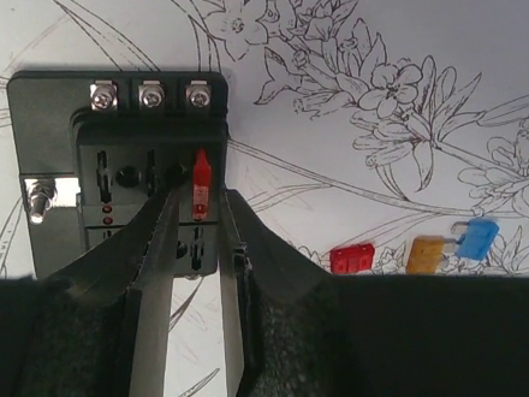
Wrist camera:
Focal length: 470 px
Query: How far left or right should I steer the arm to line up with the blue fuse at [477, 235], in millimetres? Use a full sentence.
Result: The TCP must translate sideways to align with the blue fuse at [477, 235], by 124 mm to the right.
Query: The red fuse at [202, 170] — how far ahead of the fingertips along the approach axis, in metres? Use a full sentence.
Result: Only counting the approach direction, the red fuse at [202, 170] is forward of the fingertip plane by 0.005 m.
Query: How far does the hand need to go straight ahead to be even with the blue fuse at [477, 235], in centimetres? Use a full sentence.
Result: Projected onto the approach axis, the distance from the fingertips to the blue fuse at [477, 235] comes to 1.8 cm.
